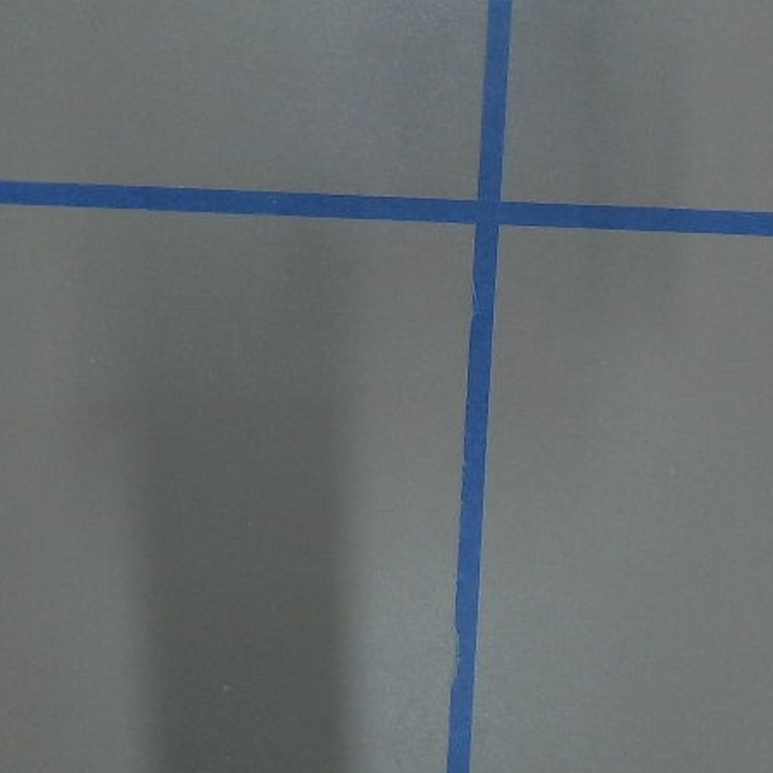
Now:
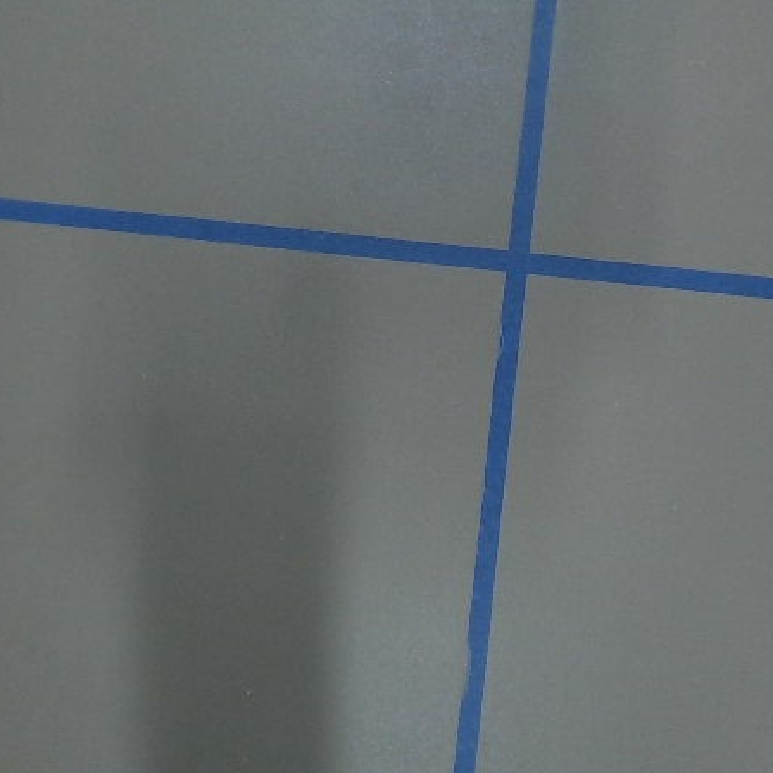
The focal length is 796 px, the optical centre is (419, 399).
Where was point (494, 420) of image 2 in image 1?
[471, 386]
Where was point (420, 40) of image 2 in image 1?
out of view
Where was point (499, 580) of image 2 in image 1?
[485, 558]
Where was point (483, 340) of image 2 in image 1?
[455, 300]
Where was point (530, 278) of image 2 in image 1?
[502, 230]
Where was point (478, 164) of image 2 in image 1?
[439, 106]
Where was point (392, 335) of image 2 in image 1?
[355, 300]
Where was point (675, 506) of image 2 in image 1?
[672, 469]
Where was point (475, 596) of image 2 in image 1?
[460, 575]
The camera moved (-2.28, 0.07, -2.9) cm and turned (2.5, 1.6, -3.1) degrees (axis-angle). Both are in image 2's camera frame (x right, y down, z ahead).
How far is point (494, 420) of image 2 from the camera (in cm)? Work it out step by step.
Match in image 1: (471, 386)
Lens distortion: small
Corrected for the turn = (471, 386) rotated by (-2.5, -1.6, 3.1) degrees = (448, 423)
Parallax in x = 448 − 494 = -46 px
Pixels from centre = 448 − 419 = 29 px
Depth = (focal length × move right − pixels from centre × move ahead) / parallax = (796 × (-2.28) − 29 × (-2.9)) / (-46) = (-1814.88 − (-84.1)) / (-46) = -1730.78 / (-46) = 37.6 cm
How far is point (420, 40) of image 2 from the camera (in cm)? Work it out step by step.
Match in image 1: out of view, so can't triangulate
Estimated depth ≈ 37.9 cm
